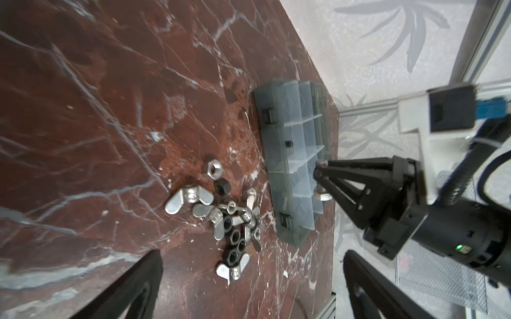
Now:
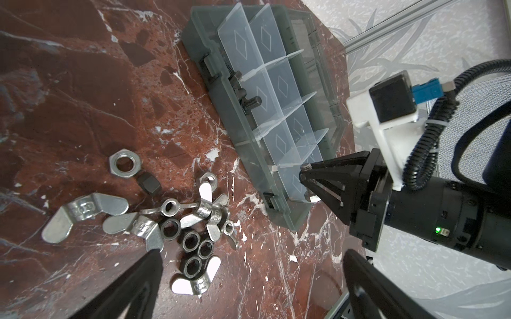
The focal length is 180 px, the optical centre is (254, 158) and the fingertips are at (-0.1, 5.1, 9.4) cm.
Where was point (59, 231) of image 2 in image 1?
[174, 207]
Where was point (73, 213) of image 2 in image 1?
[186, 196]
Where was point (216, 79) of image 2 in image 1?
[272, 124]
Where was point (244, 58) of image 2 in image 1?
[288, 113]
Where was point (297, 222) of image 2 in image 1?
[301, 241]
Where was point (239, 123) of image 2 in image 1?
[280, 158]
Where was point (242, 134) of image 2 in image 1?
[279, 166]
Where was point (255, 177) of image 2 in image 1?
[275, 199]
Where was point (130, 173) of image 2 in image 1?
[217, 177]
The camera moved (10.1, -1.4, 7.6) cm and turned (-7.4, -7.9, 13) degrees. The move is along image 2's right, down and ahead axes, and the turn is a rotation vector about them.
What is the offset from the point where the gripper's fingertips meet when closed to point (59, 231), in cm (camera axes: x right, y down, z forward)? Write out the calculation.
In image 1: (174, 207)
Lens distortion: small
Corrected for the turn = (174, 207) rotated by (7.4, 7.9, -13) degrees = (213, 194)
Parallax in x = 213 - 59 = 154 px
Pixels from centre = 213 - 254 = -41 px
Depth = (focal length × move right - pixels from centre × move ahead) / parallax = (180 × 10.1 - (-41) × 7.6) / 154 = (1818 - (-311.6)) / 154 = 2129.6 / 154 = 13.8 cm
Right of the camera ≈ -15.1 cm
Down from the camera ≈ 5.3 cm
Offset = (right, down, depth) - fingertips = (-15.1, 5.3, 13.8) - (-0.1, 5.1, 9.4) = (-15.0, 0.2, 4.4) cm
Between the fingers? no
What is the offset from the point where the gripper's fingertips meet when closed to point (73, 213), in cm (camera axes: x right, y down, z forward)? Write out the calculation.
In image 1: (186, 196)
Lens distortion: small
Corrected for the turn = (186, 196) rotated by (7.4, 7.9, -13) degrees = (221, 182)
Parallax in x = 221 - 73 = 148 px
Pixels from centre = 221 - 254 = -33 px
Depth = (focal length × move right - pixels from centre × move ahead) / parallax = (180 × 10.1 - (-33) × 7.6) / 148 = (1818 - (-250.8)) / 148 = 2068.8 / 148 = 14.0 cm
Right of the camera ≈ -14.2 cm
Down from the camera ≈ 4.0 cm
Offset = (right, down, depth) - fingertips = (-14.2, 4.0, 14.0) - (-0.1, 5.1, 9.4) = (-14.1, -1.1, 4.6) cm
Between the fingers? no
